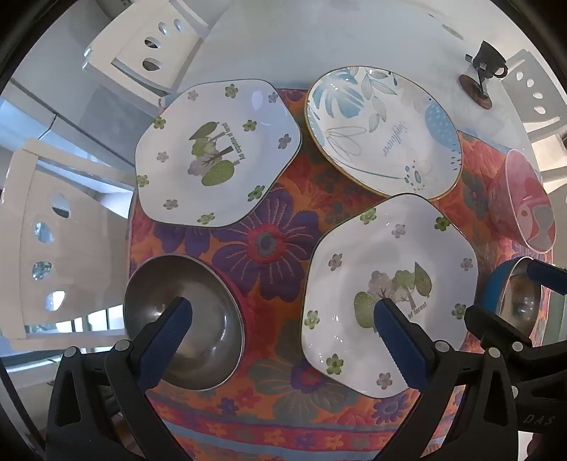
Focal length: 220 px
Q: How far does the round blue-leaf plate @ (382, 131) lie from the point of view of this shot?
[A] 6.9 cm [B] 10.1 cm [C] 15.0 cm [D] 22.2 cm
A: D
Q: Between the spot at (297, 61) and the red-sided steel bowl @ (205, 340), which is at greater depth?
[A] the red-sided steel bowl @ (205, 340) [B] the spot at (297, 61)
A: B
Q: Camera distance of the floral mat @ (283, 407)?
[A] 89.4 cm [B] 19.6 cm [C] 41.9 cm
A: B
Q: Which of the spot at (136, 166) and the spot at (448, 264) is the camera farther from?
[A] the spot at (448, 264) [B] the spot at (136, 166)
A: B
